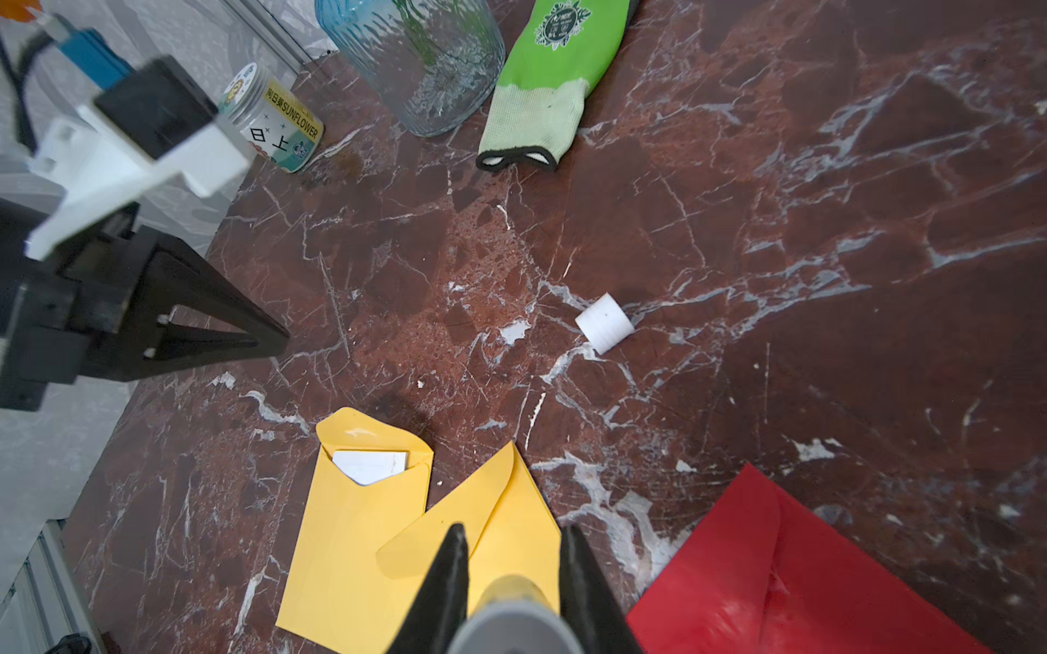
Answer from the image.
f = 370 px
[request] which direction does the red envelope at (765, 584) need to be dragged to reach the white cap at (605, 325), right or left?
1: left 2: right
[reply] 1
[request] Is the red envelope at (765, 584) down or up from the white cap at (605, 325) as it appears in the image?
1: up 2: down
[reply] 2
[request] Does the white cap at (605, 325) measure more than 0.9 cm in width?
1: Yes 2: No
[reply] 1
